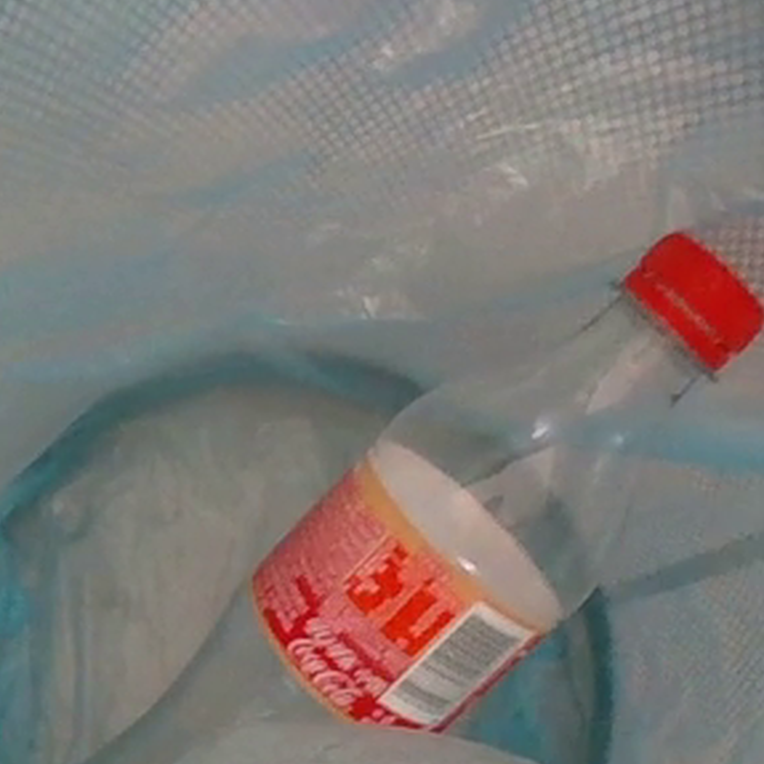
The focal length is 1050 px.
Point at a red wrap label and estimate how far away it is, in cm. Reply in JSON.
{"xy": [392, 634], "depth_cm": 22.4}
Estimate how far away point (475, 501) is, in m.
0.22
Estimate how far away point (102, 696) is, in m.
0.32
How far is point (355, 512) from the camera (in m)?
0.23
